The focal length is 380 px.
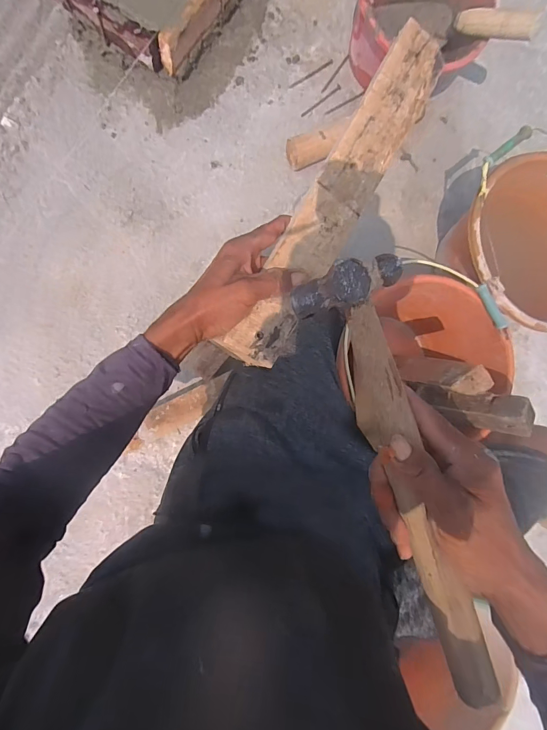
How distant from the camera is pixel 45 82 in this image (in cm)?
68.8

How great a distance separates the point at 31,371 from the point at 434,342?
76.1cm

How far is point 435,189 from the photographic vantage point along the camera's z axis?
814 mm

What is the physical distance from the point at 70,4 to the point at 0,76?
1270 mm

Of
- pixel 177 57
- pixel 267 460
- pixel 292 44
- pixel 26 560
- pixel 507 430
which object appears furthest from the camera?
pixel 292 44

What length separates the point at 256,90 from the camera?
74.6cm

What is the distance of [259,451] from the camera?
462mm

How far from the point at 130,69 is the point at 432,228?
657 mm

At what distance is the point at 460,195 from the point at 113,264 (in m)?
0.741

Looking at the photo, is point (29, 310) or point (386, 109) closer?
point (386, 109)

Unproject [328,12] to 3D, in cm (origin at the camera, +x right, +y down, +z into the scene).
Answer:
(10.9, -69.7, 75.6)

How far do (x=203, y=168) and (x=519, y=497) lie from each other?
78.3 centimetres

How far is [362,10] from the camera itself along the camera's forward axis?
61.8cm

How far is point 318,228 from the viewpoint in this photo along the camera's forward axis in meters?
0.369

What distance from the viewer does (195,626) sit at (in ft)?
0.808

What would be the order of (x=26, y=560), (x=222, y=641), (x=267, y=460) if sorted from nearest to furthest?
1. (x=222, y=641)
2. (x=26, y=560)
3. (x=267, y=460)

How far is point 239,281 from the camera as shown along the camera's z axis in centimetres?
34.8

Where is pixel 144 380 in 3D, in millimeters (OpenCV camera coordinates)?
(-119, 14, 351)

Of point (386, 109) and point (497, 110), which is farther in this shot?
point (497, 110)

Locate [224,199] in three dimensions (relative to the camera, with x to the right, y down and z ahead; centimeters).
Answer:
(-9.7, -32.9, 76.2)

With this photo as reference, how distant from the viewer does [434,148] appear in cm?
81.0

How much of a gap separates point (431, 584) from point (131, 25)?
2.987 feet

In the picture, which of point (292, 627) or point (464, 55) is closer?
point (292, 627)
